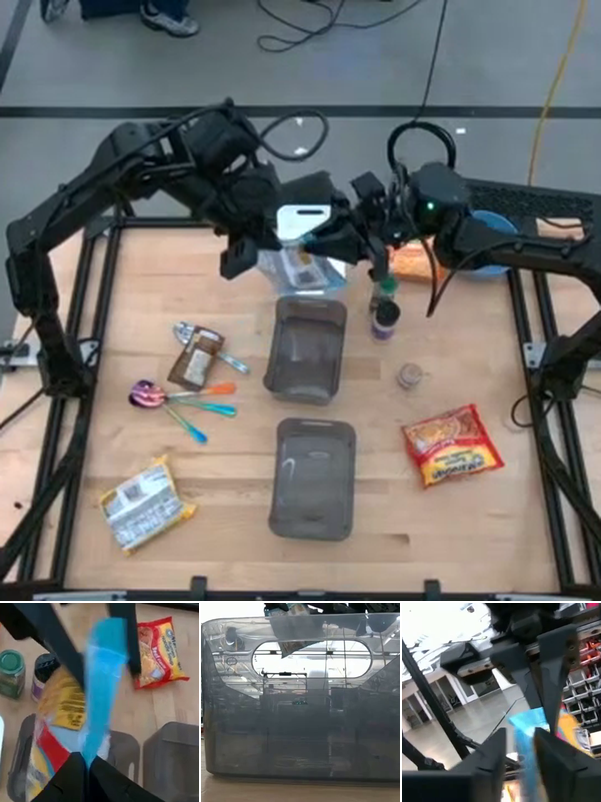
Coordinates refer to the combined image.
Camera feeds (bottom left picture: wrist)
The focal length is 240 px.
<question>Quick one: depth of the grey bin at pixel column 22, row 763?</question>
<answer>About 39.3 cm from the camera.</answer>
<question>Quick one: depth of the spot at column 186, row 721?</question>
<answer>About 54.8 cm from the camera.</answer>
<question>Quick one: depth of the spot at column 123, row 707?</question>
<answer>About 51.7 cm from the camera.</answer>
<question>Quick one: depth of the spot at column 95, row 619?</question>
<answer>About 58.2 cm from the camera.</answer>
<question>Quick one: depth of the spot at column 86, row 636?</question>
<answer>About 55.4 cm from the camera.</answer>
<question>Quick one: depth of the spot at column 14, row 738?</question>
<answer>About 42.1 cm from the camera.</answer>
